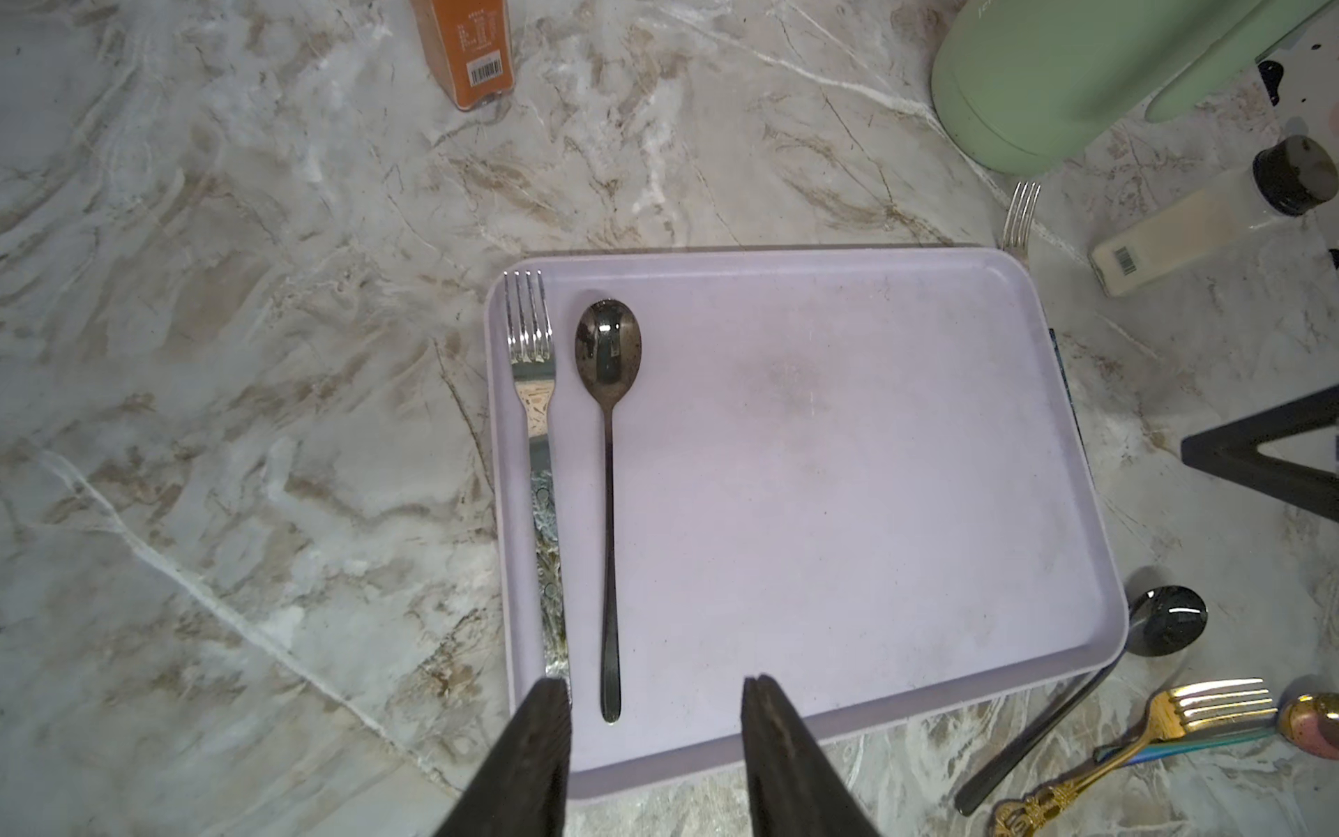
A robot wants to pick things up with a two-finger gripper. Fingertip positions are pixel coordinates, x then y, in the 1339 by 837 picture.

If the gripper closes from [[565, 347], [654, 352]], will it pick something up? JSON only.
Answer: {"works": true}

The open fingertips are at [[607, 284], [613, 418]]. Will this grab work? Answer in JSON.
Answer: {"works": false, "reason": "slips"}

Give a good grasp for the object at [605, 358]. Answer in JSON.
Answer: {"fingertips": [[557, 352], [660, 358]]}

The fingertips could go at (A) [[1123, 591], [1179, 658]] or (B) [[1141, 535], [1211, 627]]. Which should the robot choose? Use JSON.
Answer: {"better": "A", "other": "slips"}

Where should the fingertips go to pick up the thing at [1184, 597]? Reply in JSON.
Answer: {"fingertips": [[1124, 584], [1181, 658]]}

